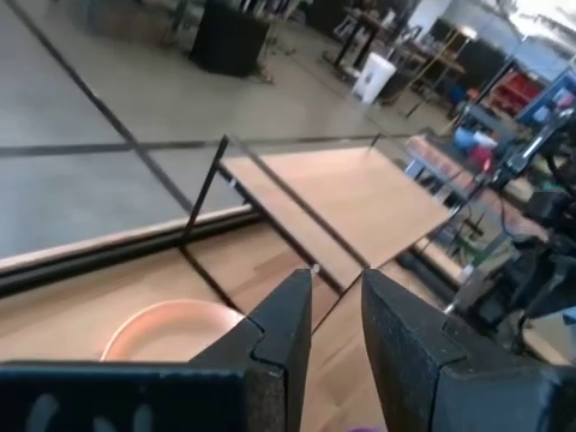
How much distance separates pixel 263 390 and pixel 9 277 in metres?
0.42

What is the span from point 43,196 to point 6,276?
4.975 ft

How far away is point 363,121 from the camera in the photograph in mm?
5004

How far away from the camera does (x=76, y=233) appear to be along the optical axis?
5.227 ft

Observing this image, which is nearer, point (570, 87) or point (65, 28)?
point (570, 87)

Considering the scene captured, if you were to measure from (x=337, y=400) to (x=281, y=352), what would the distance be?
0.43m

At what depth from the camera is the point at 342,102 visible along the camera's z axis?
16.704 feet

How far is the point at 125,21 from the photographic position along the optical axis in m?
3.48

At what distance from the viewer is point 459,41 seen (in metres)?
4.49

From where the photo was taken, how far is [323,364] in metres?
0.48

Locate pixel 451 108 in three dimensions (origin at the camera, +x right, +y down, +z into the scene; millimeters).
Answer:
(2039, -1336, 4732)

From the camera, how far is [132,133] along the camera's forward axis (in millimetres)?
2356

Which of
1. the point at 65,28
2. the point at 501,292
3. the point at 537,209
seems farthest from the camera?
the point at 65,28

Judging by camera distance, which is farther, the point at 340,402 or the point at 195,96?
the point at 195,96

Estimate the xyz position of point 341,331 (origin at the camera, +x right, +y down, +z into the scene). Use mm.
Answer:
(75, 161, 537)

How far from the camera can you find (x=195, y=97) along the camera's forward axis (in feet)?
10.52

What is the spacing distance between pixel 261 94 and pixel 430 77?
2.22 m

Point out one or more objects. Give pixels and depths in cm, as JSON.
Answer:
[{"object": "shelf", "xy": [328, 197], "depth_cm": 49.1}]
